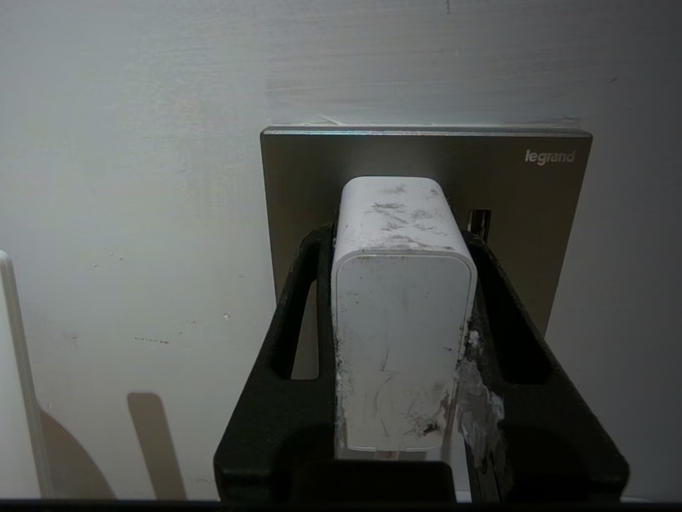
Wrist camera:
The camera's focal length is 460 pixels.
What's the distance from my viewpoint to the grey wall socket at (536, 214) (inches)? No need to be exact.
approximately 5 inches

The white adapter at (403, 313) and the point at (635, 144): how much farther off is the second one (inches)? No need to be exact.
approximately 1 inch

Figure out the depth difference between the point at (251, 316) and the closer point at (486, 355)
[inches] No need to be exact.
approximately 3 inches

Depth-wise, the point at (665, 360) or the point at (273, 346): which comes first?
the point at (273, 346)

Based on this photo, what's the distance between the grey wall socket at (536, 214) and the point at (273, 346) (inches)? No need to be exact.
approximately 3 inches

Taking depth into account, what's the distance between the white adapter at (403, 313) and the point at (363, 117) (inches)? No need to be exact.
approximately 2 inches

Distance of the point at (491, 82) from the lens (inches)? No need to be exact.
approximately 5 inches

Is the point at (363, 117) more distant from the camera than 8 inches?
no

